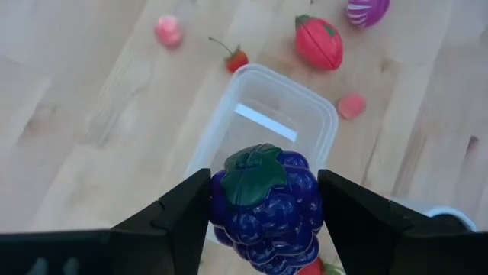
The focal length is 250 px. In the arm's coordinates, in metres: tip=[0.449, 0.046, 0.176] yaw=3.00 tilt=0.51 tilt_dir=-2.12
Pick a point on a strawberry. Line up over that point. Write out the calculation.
Strawberry: pixel (236, 60)
Spot straight below the gripper: (268, 183)
Gap right in the image: about 0.013 m (as if seen from straight overhead; perspective puts the point's pixel left of the landing spot)
Gap up in the image: about 0.128 m
Image right, in the arm's axes = (cos(yaw), sin(yaw)) = (cos(3.00), sin(3.00)) = (-0.990, 0.141)
Image up, in the arm's axes = (-sin(yaw), cos(yaw)) = (-0.141, -0.990)
Move = gap right * image right + gap up * image up = 0.013 * (-0.990, 0.141) + 0.128 * (-0.141, -0.990) = (-0.031, -0.125) m
Goal = tip + move = (0.449, 0.046) + (-0.031, -0.125) = (0.418, -0.079) m
Length of the move = sqrt((-0.031)^2 + (-0.125)^2) = 0.129 m
Lined up before the move (within 0.02 m)? 0.129 >= 0.02, so no
